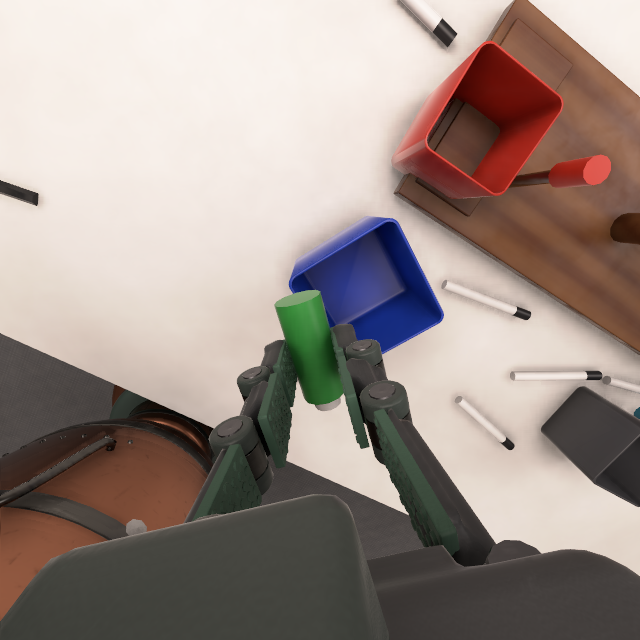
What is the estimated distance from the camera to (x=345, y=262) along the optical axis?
441mm

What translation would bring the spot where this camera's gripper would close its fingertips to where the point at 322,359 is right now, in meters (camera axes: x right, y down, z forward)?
(0.005, -0.004, 0.006)

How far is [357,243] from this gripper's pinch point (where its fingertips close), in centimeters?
29.6

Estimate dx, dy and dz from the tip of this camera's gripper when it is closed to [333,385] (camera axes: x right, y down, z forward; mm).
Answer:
(11, 11, 12)

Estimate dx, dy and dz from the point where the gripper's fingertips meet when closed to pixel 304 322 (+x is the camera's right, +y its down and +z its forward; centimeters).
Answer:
(-0.5, -2.4, -0.2)

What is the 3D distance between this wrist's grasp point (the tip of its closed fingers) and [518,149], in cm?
30.1

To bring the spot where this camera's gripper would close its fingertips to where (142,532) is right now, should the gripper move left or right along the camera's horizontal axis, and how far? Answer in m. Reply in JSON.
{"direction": "left", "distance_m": 0.016}

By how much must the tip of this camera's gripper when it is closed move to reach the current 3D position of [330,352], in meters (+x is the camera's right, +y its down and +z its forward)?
(0.009, -0.007, 0.009)

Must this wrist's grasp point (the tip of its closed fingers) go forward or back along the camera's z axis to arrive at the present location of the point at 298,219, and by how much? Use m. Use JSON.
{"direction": "forward", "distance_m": 0.254}

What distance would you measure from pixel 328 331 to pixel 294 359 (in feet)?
0.08

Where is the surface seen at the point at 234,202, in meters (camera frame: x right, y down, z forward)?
(-0.109, -0.149, 0.416)

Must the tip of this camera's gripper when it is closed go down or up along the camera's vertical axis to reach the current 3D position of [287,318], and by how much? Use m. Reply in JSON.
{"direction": "up", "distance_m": 0.026}

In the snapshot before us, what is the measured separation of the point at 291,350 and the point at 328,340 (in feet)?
0.07

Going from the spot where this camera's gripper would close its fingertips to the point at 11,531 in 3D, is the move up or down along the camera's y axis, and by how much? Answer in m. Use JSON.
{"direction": "down", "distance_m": 0.164}

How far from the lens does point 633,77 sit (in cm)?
38.3

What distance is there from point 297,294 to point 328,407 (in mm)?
68

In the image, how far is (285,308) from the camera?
0.17 metres

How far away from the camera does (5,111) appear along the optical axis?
0.38m

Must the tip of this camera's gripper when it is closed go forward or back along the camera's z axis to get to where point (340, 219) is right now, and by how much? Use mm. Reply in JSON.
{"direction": "forward", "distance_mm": 255}

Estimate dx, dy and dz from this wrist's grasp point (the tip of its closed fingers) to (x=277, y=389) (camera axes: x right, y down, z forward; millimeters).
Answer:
(-15, 5, -29)
